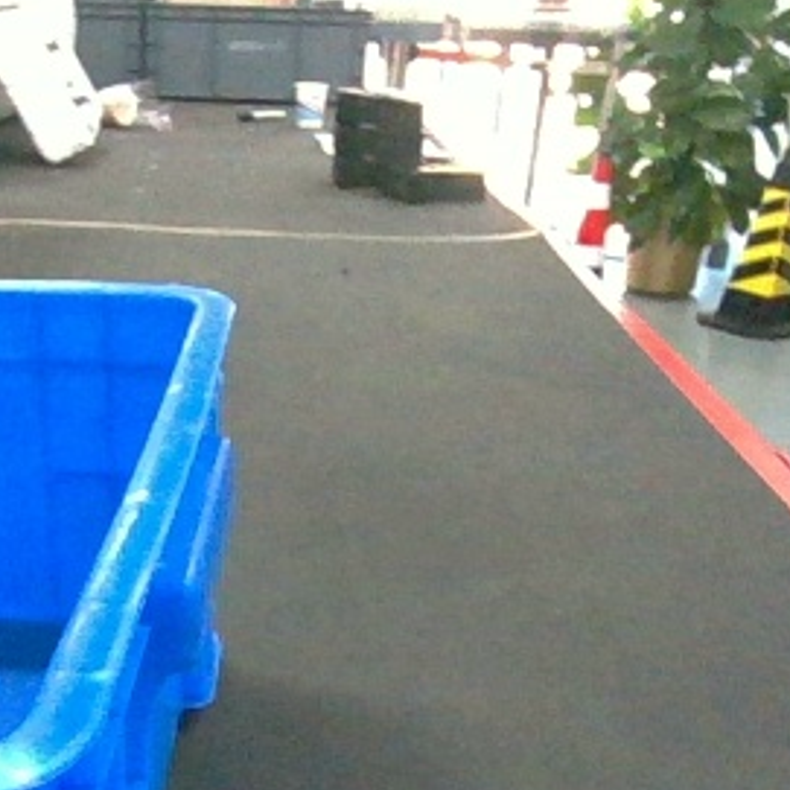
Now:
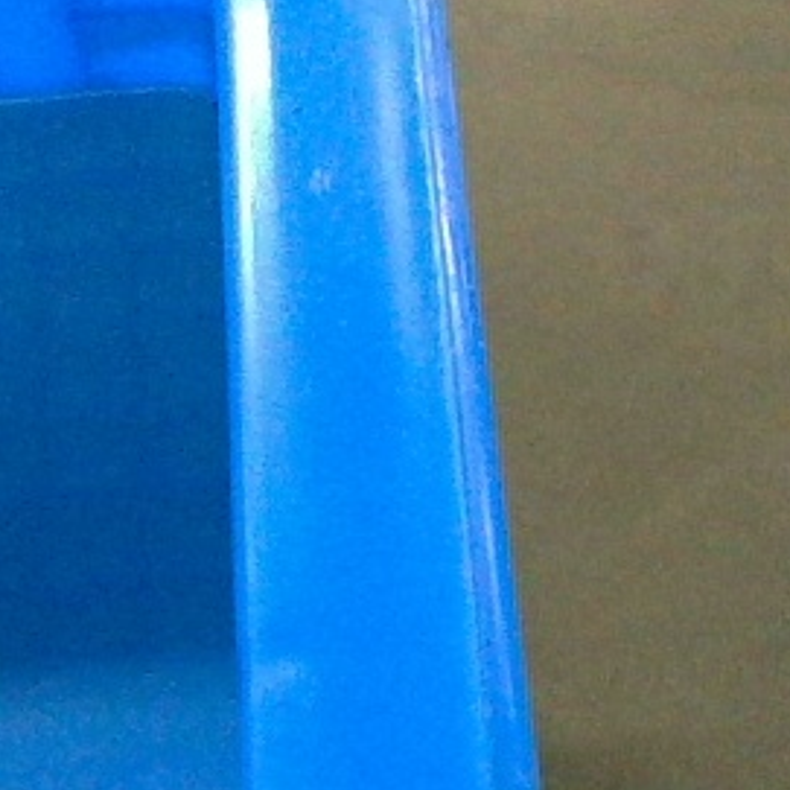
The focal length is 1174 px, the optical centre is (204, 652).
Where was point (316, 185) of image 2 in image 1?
moved
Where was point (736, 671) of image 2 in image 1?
[503, 676]
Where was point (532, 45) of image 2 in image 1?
[430, 345]
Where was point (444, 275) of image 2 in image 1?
moved
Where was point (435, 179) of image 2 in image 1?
moved
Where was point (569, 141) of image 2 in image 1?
[447, 397]
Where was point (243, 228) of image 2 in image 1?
moved
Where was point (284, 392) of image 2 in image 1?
moved
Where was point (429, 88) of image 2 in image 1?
moved
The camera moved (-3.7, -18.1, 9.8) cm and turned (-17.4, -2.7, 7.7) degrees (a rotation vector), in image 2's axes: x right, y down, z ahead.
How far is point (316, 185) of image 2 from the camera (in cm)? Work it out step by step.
Match in image 1: it moved, so can't triangulate
Depth: about 8.4 cm
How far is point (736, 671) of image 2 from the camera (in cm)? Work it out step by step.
Match in image 1: (503, 676)
Lens distortion: small
With the camera's turn undone = (503, 676) rotated by (17.4, 2.7, -7.7) degrees = (554, 261)
Disparity in y = 261 - 671 = -410 px
Pixels from centre = 261 - 652 = -391 px
Depth = (focal length * move down - pixels from centre * move ahead) / disparity = (1174 * (-18.1) - (-391) * 9.8) / (-410) = (-21249.4 - (-3831.8)) / (-410) = -17417.6 / (-410) = 42.5 cm
